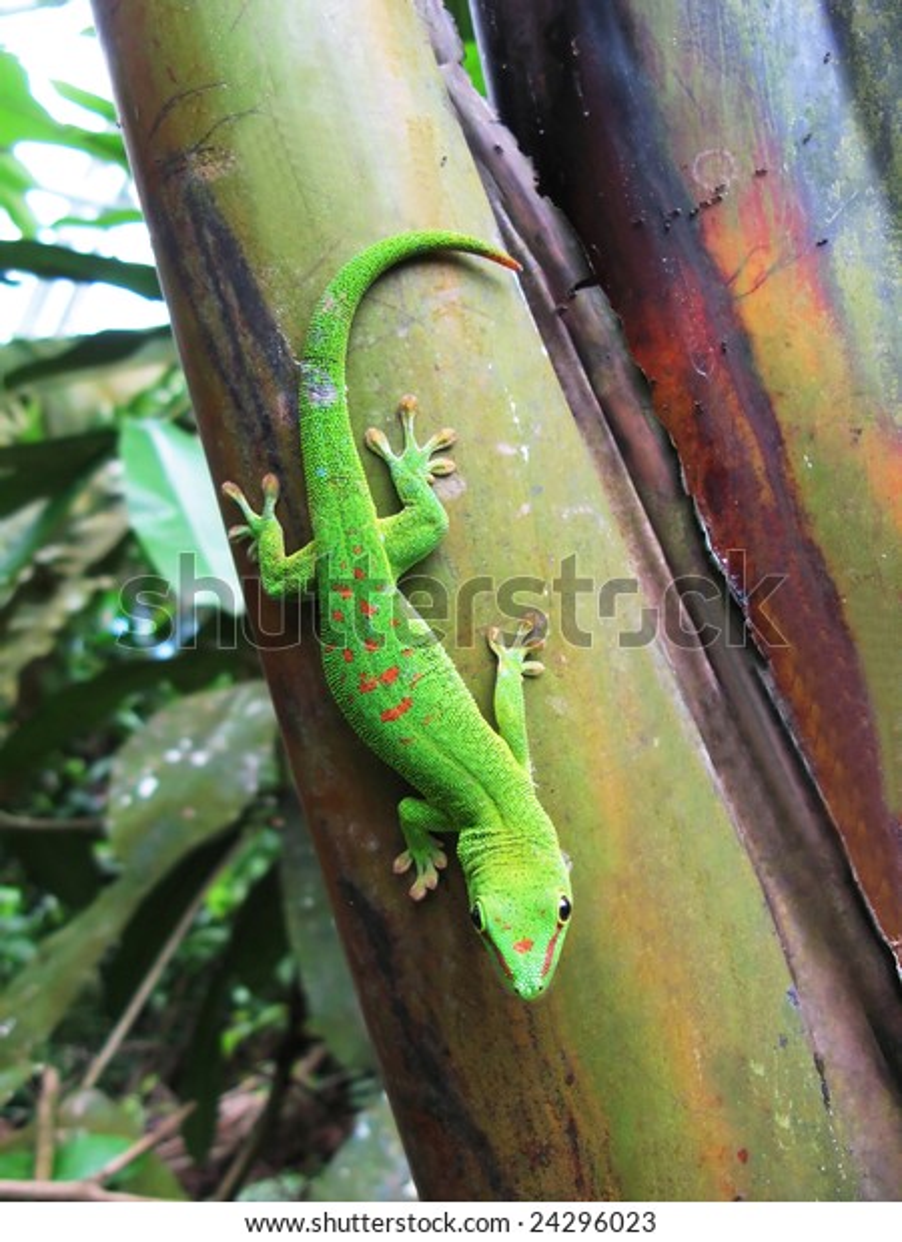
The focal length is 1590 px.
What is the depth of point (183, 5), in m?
0.377
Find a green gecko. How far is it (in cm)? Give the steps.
Position in the image: (409, 654)
Edges: (319, 299), (524, 996)
Size in the image = √((524 − 319)² + (996 − 299)²) = 727 px
True size ≈ 18.5 cm
Depth = focal length × true size ÷ size in the image = 1590 × 18.5 ÷ 727 = 40.5 cm
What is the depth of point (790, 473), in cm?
39.4
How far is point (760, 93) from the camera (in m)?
0.401
